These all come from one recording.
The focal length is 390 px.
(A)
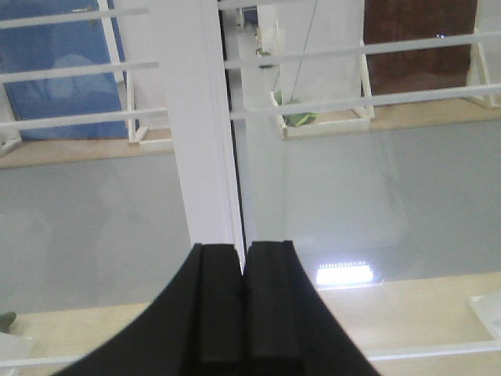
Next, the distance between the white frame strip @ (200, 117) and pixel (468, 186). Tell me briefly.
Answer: Close to 39.6 cm.
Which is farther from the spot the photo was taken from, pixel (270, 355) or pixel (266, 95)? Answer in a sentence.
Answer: Pixel (266, 95) is farther.
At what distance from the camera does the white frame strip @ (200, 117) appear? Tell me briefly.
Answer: About 48.2 cm from the camera.
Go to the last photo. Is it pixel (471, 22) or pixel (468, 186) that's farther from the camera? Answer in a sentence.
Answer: Pixel (468, 186), it's more distant.
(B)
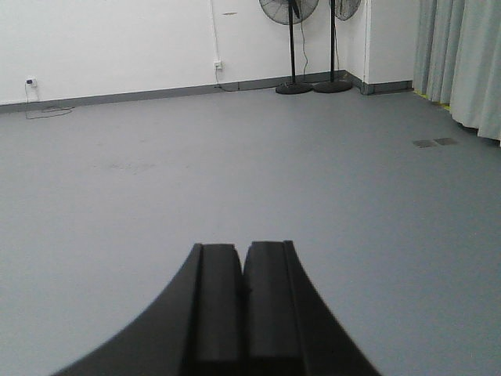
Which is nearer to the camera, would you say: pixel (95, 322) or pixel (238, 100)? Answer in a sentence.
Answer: Pixel (95, 322) is closest.
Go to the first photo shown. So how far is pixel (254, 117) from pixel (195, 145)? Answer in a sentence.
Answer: My estimate is 8.5 cm.
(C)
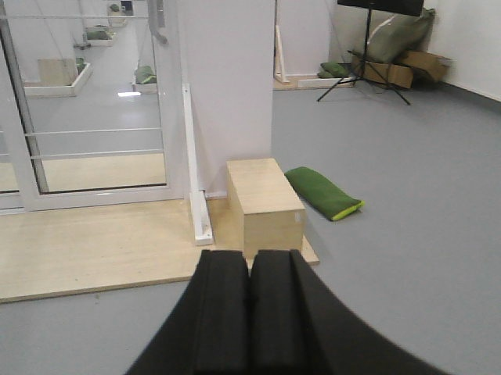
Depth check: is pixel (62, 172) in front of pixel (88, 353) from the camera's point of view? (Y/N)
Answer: N
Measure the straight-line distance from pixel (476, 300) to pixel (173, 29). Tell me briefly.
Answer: roughly 155.6 cm
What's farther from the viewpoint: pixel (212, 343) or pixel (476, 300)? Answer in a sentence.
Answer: Pixel (476, 300) is the farther one.
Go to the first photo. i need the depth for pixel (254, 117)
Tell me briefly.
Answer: Around 50.1 cm.
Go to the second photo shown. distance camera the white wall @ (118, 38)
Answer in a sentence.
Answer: I'd say 389.4 cm.
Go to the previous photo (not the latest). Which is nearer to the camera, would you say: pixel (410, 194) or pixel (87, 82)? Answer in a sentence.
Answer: Pretty sure it's pixel (410, 194).
